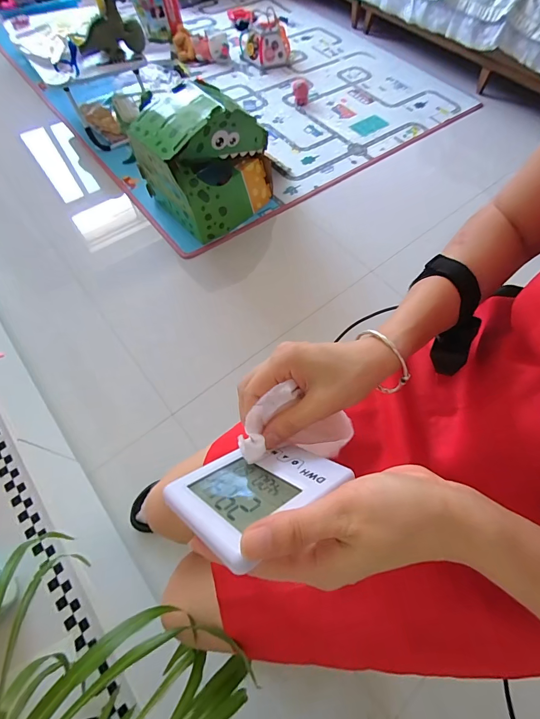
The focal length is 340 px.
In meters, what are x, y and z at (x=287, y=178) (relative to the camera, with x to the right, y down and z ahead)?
(0.093, -0.883, 1.594)

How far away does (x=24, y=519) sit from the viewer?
2.114 ft

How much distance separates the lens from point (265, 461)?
24.4 centimetres

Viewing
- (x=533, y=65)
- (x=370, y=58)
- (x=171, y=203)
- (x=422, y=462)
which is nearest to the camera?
(x=422, y=462)

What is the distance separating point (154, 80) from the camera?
5.924ft

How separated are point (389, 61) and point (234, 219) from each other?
1847 mm

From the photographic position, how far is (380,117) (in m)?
1.869

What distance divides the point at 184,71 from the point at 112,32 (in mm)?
650

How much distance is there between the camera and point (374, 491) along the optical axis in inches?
6.71

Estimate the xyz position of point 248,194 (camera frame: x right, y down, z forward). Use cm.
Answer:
(-8.4, -69.2, 139.1)

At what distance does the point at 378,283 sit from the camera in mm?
1221

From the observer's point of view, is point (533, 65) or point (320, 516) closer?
point (320, 516)

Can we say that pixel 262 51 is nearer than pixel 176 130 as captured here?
No

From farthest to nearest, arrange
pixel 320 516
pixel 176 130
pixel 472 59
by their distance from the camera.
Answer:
pixel 472 59 > pixel 176 130 > pixel 320 516

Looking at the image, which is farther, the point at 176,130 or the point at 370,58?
the point at 370,58

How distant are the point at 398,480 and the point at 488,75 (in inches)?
108.20

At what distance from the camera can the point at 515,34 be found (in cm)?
156.9

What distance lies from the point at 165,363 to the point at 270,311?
40.0 centimetres

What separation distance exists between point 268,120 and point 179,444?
1798mm

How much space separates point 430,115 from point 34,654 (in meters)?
2.672

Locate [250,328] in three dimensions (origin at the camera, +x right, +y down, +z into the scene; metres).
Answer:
(-0.061, -0.109, 1.182)

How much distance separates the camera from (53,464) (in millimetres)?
854

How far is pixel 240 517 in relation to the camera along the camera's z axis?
19.3cm
